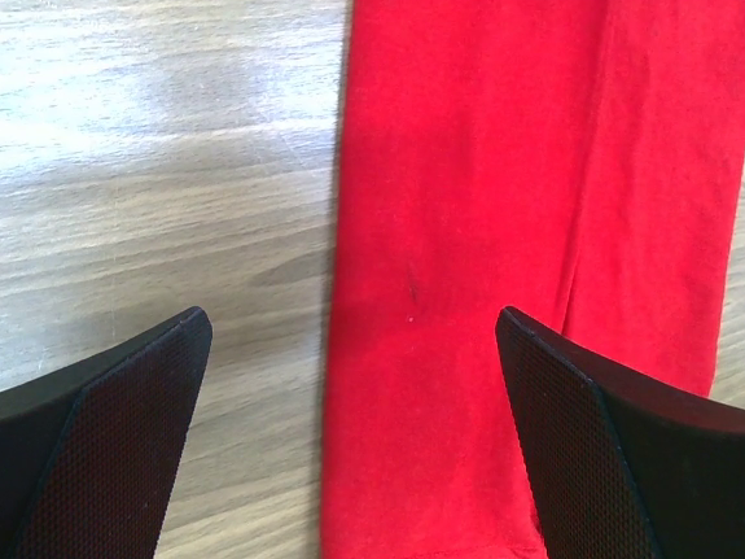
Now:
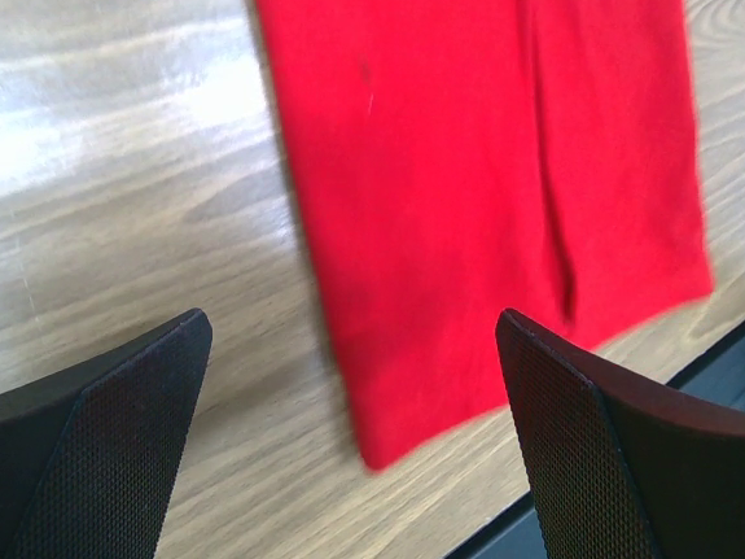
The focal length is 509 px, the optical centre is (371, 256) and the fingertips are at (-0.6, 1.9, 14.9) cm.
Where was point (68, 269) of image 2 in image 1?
[148, 308]
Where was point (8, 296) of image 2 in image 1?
[97, 324]
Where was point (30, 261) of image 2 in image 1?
[120, 297]
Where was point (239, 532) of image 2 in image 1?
[236, 557]
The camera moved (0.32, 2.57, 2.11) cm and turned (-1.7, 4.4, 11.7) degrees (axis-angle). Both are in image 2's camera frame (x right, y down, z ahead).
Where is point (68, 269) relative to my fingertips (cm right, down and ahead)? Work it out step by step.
Match in image 1: (148, 308)
Lens distortion: small
Without the rotation = (148, 308) rotated by (1.7, -4.4, -11.7) degrees = (115, 344)
Disparity in y = 344 − 269 = 75 px
Pixels from centre = 344 − 256 = 88 px
Depth = (focal length × move down − pixels from centre × move ahead) / disparity = (509 × 2.57 − 88 × 2.11) / 75 = (1308.13 − 185.68) / 75 = 1122.45 / 75 = 15.0 cm
Right of the camera = (x − centre x) × depth / focal length = (68 − 371) × 15.0 / 509 = -8.9 cm
Down from the camera = (y − centre y) × depth / focal length = (269 − 256) × 15.0 / 509 = 0.4 cm
From the fingertips = (right, down, depth) − fingertips = (-8.9, 0.4, 15.0) − (-0.6, 1.9, 14.9) = (-8.3, -1.5, 0.1) cm
Between the fingers? no
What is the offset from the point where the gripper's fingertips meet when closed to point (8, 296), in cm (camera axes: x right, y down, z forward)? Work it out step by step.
Match in image 1: (97, 324)
Lens distortion: small
Without the rotation = (97, 324) rotated by (1.7, -4.4, -11.7) degrees = (65, 372)
Disparity in y = 372 − 296 = 76 px
Pixels from centre = 372 − 256 = 116 px
Depth = (focal length × move down − pixels from centre × move ahead) / disparity = (509 × 2.57 − 116 × 2.11) / 76 = (1308.13 − 244.76) / 76 = 1063.37 / 76 = 14.0 cm
Right of the camera ≈ -10.2 cm
Down from the camera ≈ 1.1 cm
From the fingertips = (right, down, depth) − fingertips = (-10.2, 1.1, 14.0) − (-0.6, 1.9, 14.9) = (-9.6, -0.8, -0.9) cm
Between the fingers? no
